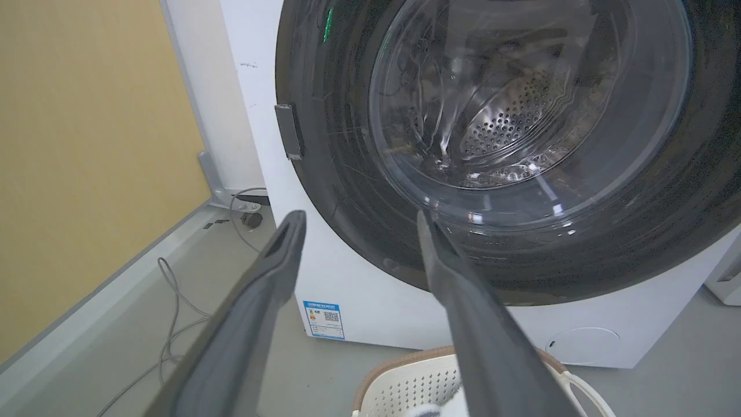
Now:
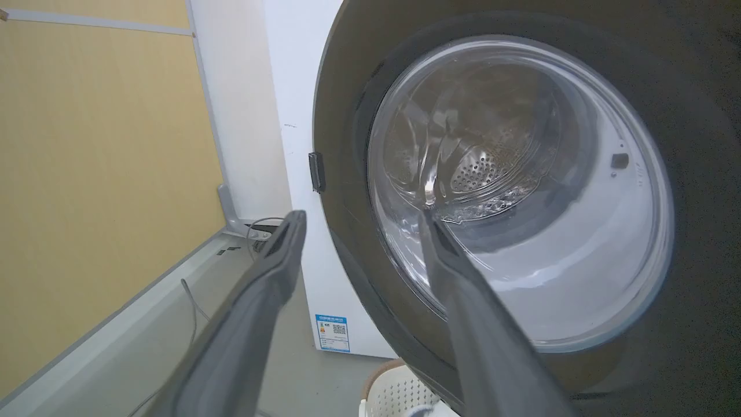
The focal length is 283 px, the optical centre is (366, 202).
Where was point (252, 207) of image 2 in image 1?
[239, 175]
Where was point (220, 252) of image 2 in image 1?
[207, 226]
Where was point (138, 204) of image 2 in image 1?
[102, 176]
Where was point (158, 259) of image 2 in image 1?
[134, 237]
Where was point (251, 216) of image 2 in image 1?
[239, 186]
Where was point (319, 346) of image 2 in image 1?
[310, 333]
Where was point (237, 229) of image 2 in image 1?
[223, 200]
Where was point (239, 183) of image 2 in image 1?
[223, 150]
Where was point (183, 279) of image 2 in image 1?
[161, 258]
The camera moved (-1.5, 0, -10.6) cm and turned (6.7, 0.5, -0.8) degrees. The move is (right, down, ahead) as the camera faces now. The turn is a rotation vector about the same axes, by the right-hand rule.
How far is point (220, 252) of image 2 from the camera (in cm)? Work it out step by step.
In image 1: (207, 226)
Lens distortion: small
Corrected for the turn = (207, 226) rotated by (-6.7, -0.5, 0.8) degrees = (200, 258)
Parallax in x = 200 − 220 = -20 px
Pixels from centre = 200 − 366 = -166 px
Depth = (focal length × move right − pixels from centre × move ahead) ÷ parallax = (283 × (-1.5) − (-166) × (-10.6)) ÷ (-20) = (-424.5 − 1759.6) ÷ (-20) = -2184.1 ÷ (-20) = 109.2 cm
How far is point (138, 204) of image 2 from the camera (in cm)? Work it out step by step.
In image 1: (102, 176)
Lens distortion: too large to triangulate
Depth ≈ 77.8 cm
